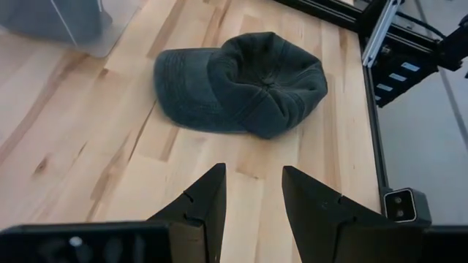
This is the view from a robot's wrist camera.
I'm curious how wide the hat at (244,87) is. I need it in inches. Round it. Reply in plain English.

The hat at (244,87): about 6 in.

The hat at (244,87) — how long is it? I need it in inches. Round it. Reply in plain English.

I'd say 11 in.

